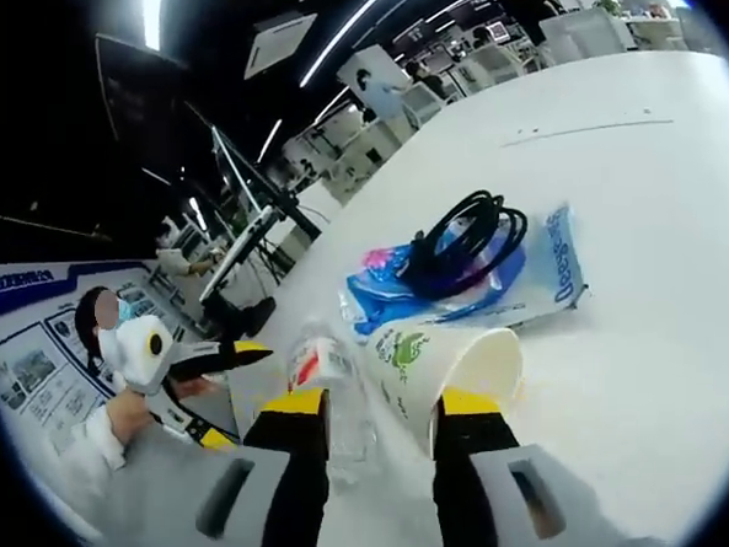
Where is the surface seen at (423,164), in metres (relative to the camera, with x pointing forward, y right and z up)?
(0.518, 0.126, 0.238)

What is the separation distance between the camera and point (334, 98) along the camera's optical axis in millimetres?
4304

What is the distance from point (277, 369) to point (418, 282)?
0.248 meters

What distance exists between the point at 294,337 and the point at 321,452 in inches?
12.41

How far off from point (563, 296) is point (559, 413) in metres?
0.068

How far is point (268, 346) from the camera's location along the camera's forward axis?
41.5 centimetres

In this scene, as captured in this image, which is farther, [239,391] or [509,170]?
[239,391]

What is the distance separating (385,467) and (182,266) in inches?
95.87

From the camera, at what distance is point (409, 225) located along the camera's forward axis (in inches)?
14.12

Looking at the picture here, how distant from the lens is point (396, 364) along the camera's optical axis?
0.121 metres

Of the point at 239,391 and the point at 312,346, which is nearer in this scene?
the point at 312,346

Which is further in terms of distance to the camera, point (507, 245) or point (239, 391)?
point (239, 391)

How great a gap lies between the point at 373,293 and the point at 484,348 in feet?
0.454

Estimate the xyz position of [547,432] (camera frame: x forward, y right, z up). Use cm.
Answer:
(9.1, 9.4, -8.4)

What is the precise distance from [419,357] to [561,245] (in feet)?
0.409

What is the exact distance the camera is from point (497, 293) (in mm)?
161

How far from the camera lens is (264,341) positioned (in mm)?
441

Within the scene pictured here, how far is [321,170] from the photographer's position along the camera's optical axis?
4930mm

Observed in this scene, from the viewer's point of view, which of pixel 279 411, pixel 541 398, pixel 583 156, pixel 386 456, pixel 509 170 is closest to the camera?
pixel 279 411

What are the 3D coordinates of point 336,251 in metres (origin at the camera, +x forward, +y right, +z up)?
(0.493, -0.054, 0.042)

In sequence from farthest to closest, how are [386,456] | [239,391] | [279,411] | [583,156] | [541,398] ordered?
1. [239,391]
2. [583,156]
3. [386,456]
4. [541,398]
5. [279,411]

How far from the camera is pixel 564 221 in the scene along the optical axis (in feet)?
0.468

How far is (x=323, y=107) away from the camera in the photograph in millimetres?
4370
